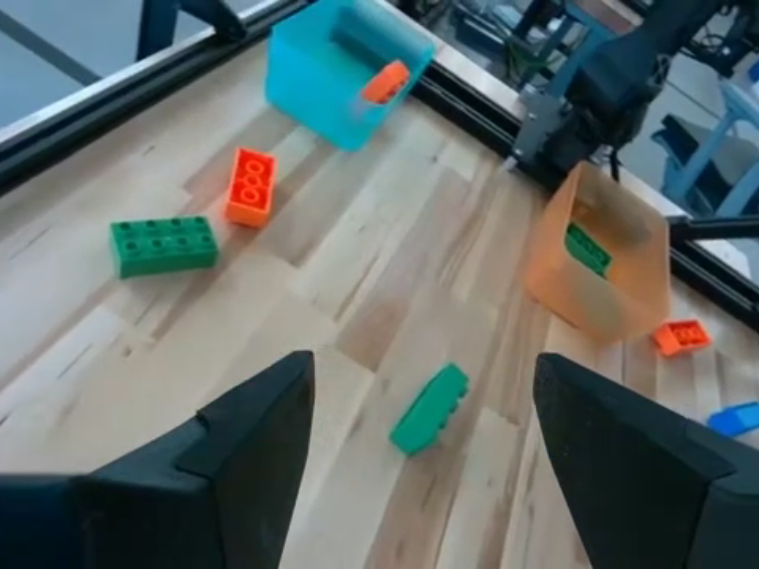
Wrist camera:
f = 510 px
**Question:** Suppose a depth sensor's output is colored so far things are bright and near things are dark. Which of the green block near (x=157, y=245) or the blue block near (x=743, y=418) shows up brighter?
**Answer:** the blue block

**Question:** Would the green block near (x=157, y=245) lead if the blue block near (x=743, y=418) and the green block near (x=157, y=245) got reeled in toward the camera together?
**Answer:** yes

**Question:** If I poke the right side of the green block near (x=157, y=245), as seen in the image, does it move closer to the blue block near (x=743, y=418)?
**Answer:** no

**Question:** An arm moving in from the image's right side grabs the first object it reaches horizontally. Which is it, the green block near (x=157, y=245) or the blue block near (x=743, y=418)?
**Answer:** the blue block

